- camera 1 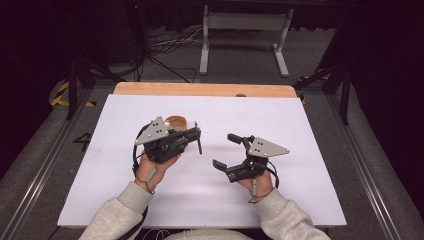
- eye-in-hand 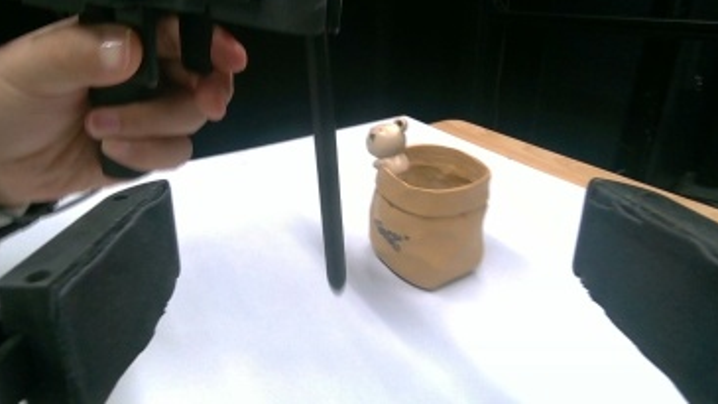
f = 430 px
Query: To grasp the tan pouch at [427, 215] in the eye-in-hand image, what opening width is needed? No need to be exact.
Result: Approximately 0.08 metres.
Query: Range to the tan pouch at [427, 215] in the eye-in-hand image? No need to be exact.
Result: That's 0.27 metres.
